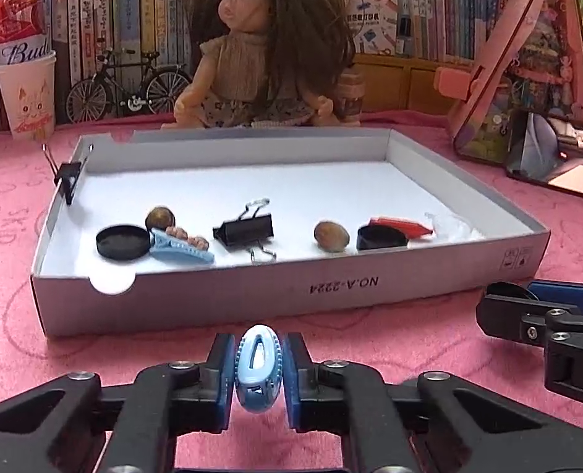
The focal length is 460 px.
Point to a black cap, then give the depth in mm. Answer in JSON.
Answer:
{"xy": [121, 242], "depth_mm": 263}

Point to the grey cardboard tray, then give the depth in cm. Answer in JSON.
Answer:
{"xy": [284, 289], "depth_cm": 21.8}

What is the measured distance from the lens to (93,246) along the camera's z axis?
0.266 meters

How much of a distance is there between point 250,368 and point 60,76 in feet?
1.792

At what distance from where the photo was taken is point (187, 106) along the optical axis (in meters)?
0.473

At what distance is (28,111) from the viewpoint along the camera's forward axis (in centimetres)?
45.4

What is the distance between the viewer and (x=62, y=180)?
275 millimetres

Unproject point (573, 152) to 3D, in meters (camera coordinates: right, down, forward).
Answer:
(0.316, -0.092, 0.440)

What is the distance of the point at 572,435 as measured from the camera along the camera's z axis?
0.211 ft

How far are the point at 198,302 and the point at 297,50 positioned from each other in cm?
35.5

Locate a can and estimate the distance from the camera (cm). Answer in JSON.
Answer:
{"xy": [17, 19], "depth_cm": 39.6}

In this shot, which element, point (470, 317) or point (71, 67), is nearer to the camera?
point (470, 317)

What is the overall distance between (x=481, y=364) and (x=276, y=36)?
0.398m

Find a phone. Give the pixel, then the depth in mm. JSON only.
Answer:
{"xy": [571, 162], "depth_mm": 442}

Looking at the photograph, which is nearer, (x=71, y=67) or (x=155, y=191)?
(x=155, y=191)

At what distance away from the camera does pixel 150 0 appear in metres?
0.535

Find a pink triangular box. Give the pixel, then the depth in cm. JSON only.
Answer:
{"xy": [531, 60], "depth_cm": 45.0}

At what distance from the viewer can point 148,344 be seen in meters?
0.202

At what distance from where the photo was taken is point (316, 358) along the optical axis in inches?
8.09

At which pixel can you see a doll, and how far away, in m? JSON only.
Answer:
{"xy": [265, 42], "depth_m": 0.486}

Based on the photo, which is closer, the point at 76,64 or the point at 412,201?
the point at 412,201

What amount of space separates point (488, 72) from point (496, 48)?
33 millimetres

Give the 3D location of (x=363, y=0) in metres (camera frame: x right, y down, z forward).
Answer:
(0.104, -0.326, 0.577)
